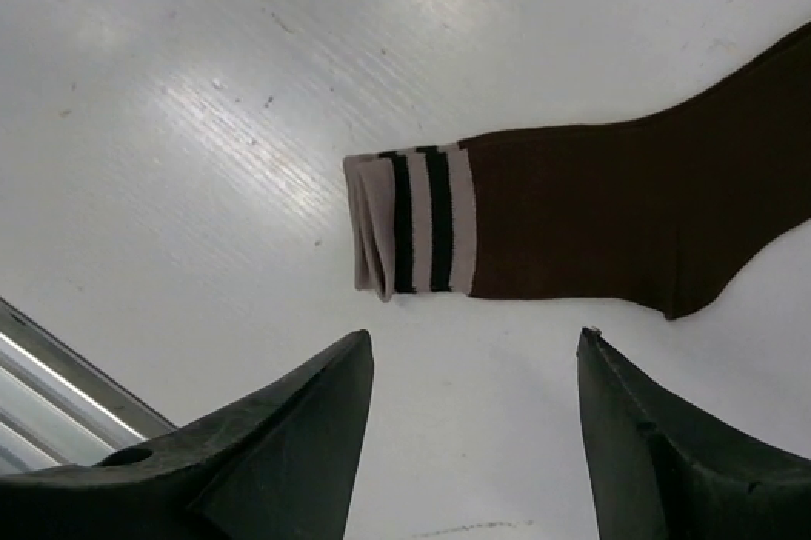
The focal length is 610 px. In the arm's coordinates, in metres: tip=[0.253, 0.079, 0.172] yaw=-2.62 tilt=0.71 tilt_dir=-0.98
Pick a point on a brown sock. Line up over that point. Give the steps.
Brown sock: at (644, 211)
Where the gripper would land: (507, 255)
Offset right in the picture: about 0.067 m
Offset up in the picture: about 0.022 m
Picture right, in the arm's axes = (cos(yaw), sin(yaw)) = (cos(-2.62), sin(-2.62)) = (-0.867, -0.498)
Picture up, in the arm's axes = (-sin(yaw), cos(yaw)) = (0.498, -0.867)
Move = offset right * picture right + offset up * picture up = 0.067 * (-0.867, -0.498) + 0.022 * (0.498, -0.867) = (-0.047, -0.052) m
New position = tip + move = (0.253, 0.079) + (-0.047, -0.052) = (0.206, 0.027) m
Distance to move = sqrt((-0.047)^2 + (-0.052)^2) = 0.070 m
Already lined up (within 0.02 m)? 0.070 >= 0.02, so no
